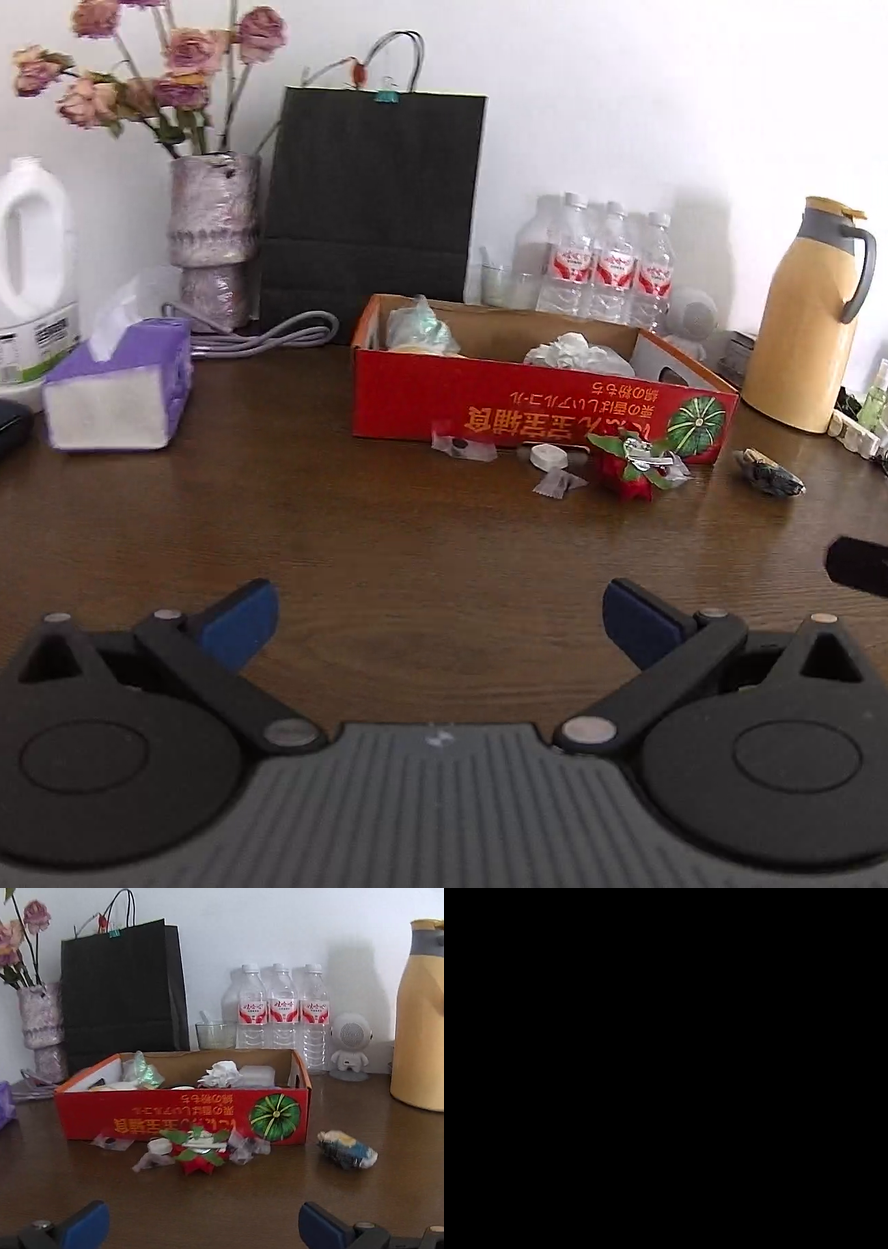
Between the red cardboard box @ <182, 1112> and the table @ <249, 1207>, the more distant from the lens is the red cardboard box.
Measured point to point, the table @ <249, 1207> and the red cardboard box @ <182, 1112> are 0.150 m apart.
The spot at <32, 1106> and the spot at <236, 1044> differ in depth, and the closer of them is the spot at <32, 1106>.
